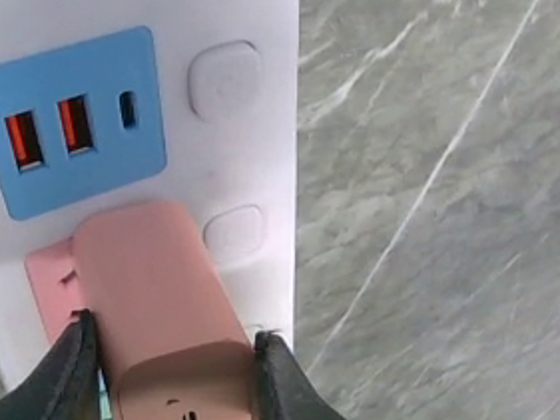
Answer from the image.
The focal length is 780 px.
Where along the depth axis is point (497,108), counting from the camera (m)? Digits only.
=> 0.268
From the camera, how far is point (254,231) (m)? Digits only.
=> 0.185
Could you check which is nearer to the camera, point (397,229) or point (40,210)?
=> point (40,210)
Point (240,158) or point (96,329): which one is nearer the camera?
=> point (96,329)
